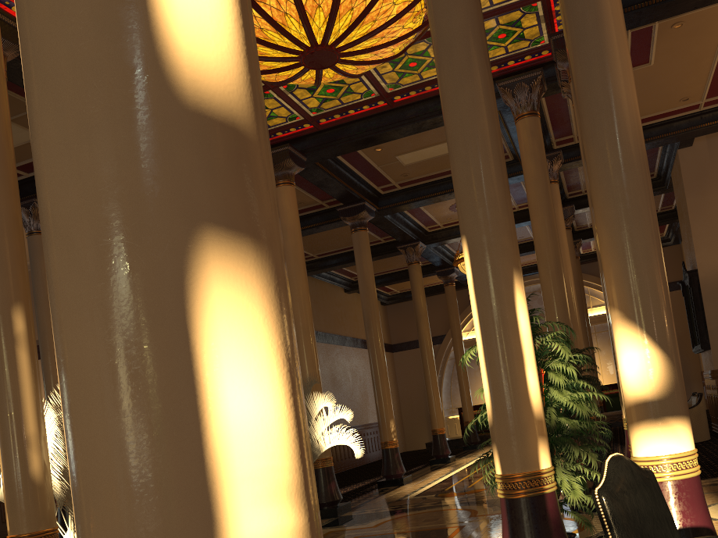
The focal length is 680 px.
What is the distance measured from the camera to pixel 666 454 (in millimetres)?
3640

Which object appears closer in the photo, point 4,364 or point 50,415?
point 4,364

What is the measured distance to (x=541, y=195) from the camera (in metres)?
9.79

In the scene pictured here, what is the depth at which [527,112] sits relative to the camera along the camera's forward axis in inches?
396

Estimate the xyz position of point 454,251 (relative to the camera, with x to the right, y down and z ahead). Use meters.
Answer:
(2.94, -0.54, 21.21)

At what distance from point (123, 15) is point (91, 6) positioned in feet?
0.14

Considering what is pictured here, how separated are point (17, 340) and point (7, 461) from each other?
959 millimetres

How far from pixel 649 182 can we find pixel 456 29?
61.1 inches

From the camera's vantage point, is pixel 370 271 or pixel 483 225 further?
pixel 370 271

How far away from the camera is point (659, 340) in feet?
12.4

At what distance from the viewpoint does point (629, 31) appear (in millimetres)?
9890

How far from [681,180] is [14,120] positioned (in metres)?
12.1

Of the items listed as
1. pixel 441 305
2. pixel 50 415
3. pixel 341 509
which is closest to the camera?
pixel 50 415

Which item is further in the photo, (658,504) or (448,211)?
(448,211)

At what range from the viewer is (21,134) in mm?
10454

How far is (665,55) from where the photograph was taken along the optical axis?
1076 centimetres

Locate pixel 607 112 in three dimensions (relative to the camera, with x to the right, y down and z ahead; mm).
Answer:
(1443, -904, 4098)

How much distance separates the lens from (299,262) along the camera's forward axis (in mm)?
11076

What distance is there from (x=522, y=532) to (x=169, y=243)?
355 cm

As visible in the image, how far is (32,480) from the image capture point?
209 inches

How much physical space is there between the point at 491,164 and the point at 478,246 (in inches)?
20.3

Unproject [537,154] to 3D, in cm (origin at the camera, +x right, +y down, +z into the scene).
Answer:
(253, -160, 993)

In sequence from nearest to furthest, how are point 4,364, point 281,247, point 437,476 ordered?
point 281,247 → point 4,364 → point 437,476
